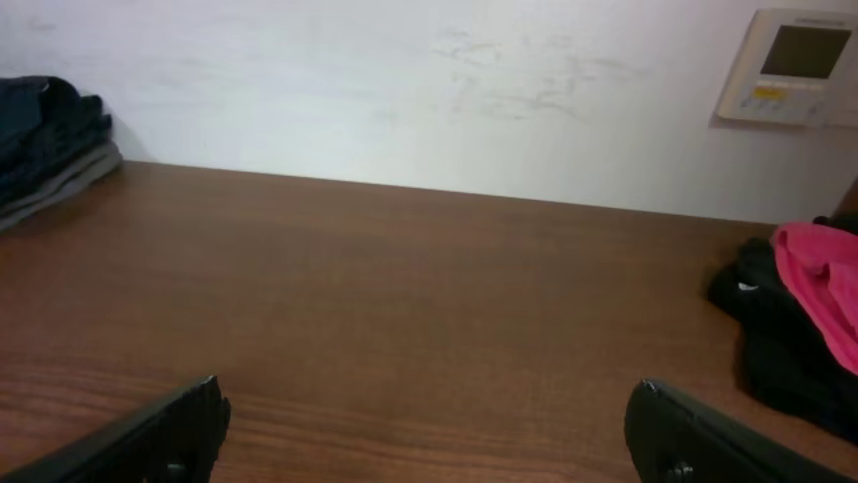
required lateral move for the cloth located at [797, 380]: right
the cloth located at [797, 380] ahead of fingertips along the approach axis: 18.6 cm
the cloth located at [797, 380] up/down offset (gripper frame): 16.3 cm down
